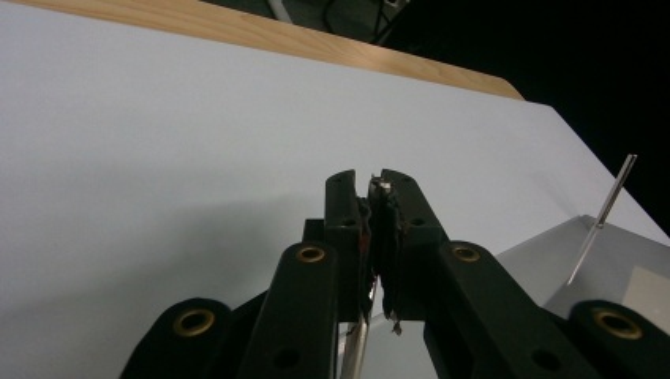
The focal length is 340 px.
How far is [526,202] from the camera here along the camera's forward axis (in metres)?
0.277

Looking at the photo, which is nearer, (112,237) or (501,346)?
(501,346)

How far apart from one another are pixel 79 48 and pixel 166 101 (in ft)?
0.125

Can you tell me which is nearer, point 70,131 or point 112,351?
point 112,351

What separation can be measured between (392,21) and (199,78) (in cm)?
147.7

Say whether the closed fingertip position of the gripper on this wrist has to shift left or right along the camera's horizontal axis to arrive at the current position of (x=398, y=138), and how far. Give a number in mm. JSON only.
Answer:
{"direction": "right", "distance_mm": 33}

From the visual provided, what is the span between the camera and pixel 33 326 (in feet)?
0.271

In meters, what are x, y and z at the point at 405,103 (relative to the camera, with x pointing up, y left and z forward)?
(0.067, -0.054, 0.265)

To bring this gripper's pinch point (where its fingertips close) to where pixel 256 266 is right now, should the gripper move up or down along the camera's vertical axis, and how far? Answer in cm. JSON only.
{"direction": "down", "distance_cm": 2.5}

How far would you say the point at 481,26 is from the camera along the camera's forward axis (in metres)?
1.095

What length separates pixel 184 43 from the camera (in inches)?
6.76

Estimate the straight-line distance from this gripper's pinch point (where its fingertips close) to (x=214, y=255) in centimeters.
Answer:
5.5

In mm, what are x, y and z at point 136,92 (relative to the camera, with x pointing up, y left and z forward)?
(40, 81, 139)

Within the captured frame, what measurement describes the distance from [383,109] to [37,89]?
0.605 feet

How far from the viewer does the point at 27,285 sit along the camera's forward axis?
86 millimetres

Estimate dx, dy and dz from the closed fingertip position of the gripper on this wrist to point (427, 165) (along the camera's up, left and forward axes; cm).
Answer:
(1.8, -5.1, 11.5)

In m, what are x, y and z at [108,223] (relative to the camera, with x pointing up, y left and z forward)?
(-0.010, 0.070, 0.104)

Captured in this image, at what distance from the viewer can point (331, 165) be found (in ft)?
0.577

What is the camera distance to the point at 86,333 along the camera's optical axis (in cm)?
8.7

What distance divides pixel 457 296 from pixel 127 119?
0.427 feet

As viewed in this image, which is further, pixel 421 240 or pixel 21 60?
pixel 21 60

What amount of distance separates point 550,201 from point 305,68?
9.64 inches

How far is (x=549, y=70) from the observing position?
0.832 metres

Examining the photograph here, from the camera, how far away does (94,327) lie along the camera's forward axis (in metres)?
0.088

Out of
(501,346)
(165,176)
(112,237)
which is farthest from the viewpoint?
(165,176)

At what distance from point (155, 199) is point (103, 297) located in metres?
0.035

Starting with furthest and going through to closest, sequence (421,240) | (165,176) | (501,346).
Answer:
1. (165,176)
2. (421,240)
3. (501,346)
